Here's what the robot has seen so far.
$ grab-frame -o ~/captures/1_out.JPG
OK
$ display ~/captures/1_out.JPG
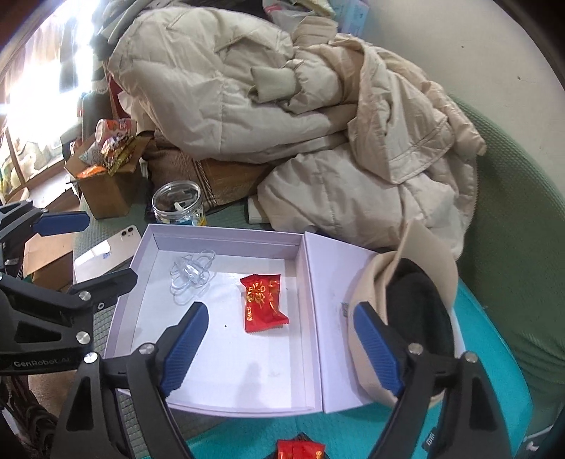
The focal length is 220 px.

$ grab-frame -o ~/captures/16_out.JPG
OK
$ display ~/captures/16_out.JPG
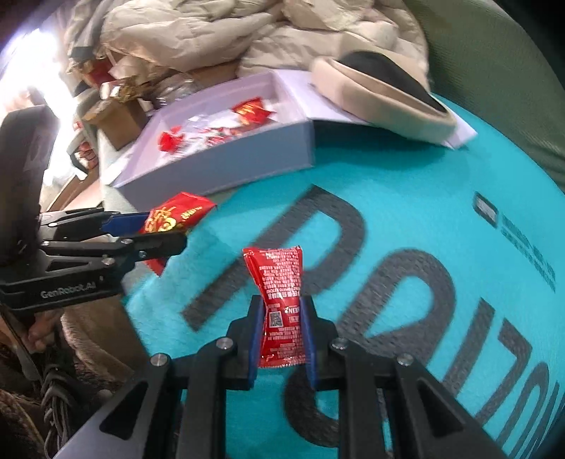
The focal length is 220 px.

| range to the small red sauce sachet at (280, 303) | 11.9 cm. |
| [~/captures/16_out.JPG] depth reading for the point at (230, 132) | 27.2 cm. |
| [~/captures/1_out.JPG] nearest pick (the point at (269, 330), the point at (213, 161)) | The point at (269, 330). |
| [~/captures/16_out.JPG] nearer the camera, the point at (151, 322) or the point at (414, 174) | The point at (151, 322). |
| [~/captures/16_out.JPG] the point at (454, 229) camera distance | 15.9 cm. |
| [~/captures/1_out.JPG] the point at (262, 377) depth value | 21.5 cm. |
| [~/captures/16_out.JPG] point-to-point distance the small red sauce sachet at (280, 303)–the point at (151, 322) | 13.1 cm. |
